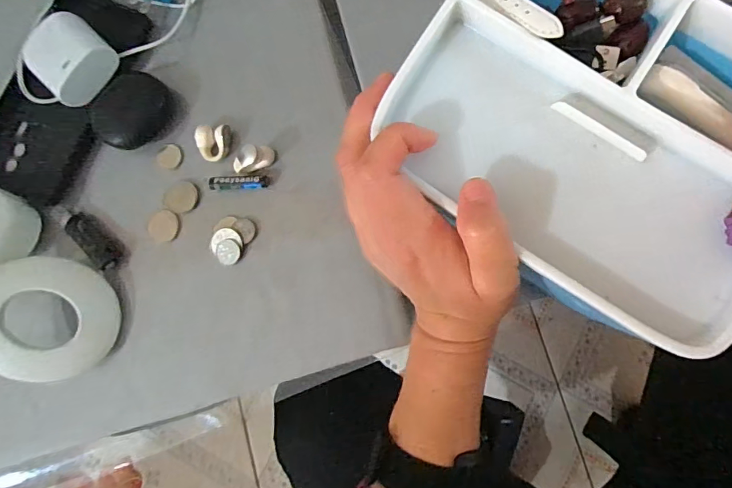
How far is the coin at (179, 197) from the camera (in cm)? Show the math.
Edge pixels: (163, 197), (199, 197)
Real span ≈ 2.7 cm
Span in pixels = 199 - 163 = 36 px
Focal length ≈ 450 px
Depth = focal length · real span / span in pixels = 450 · 2.7 / 36 = 33.8 cm
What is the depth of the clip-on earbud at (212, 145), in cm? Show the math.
Edge pixels: (193, 137), (232, 137)
Real span ≈ 2.9 cm
Span in pixels = 232 - 193 = 39 px
Depth = focal length · real span / span in pixels = 450 · 2.9 / 39 = 33.5 cm
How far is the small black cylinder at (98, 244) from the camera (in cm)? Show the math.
Edge pixels: (71, 214), (119, 265)
Real span ≈ 5.3 cm
Span in pixels = √((119 - 71)² + (265 - 214)²) = 70 px
Depth = focal length · real span / span in pixels = 450 · 5.3 / 70 = 34.1 cm
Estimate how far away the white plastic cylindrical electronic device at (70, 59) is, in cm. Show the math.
Edge pixels: (33, 28), (99, 92)
Real span ≈ 7.0 cm
Span in pixels = √((99 - 33)² + (92 - 28)²) = 92 px
Depth = focal length · real span / span in pixels = 450 · 7.0 / 92 = 34.2 cm
